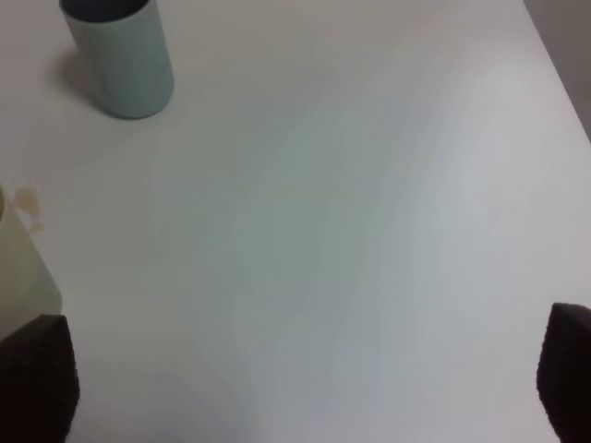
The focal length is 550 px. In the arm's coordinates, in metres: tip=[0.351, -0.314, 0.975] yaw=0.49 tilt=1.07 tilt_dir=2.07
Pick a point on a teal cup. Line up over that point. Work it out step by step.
Teal cup: pixel (121, 55)
Going straight down, the gripper lands: below the image
Gap right in the image: about -0.131 m
Gap up in the image: about 0.299 m
Image right, in the arm's axes = (cos(yaw), sin(yaw)) = (cos(0.49), sin(0.49)) = (0.882, 0.471)
Image up, in the arm's axes = (-sin(yaw), cos(yaw)) = (-0.471, 0.882)
Move = gap right * image right + gap up * image up = -0.131 * (0.882, 0.471) + 0.299 * (-0.471, 0.882) = (-0.256, 0.202) m
Target = tip + move = (0.351, -0.314) + (-0.256, 0.202) = (0.095, -0.112) m
Distance to move = sqrt((-0.256)^2 + 0.202^2) = 0.326 m
Lined up before moving (within 0.02 m)? 0.326 >= 0.02, so no
